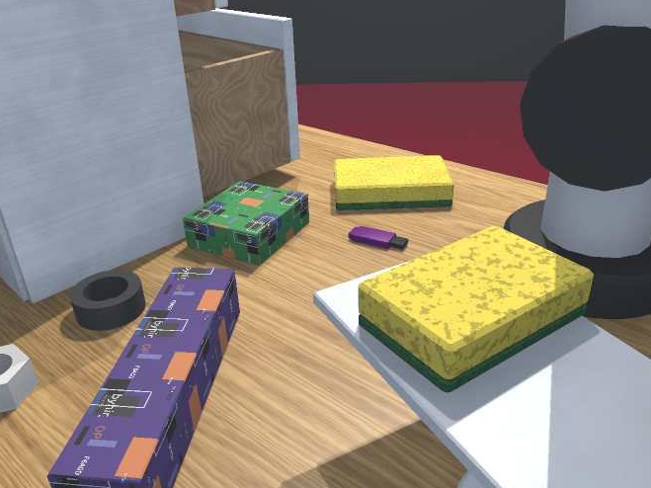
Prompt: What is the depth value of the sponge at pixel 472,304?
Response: 10.0in.

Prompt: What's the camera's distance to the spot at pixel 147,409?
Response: 11.7in.

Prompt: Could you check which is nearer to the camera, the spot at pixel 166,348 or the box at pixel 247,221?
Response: The spot at pixel 166,348.

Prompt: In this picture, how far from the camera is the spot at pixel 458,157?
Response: 113.9in.

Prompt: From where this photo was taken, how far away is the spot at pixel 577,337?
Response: 10.7in.

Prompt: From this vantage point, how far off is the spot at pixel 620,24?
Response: 13.7in.

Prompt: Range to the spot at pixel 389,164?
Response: 23.6in.

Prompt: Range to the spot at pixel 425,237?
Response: 20.4in.

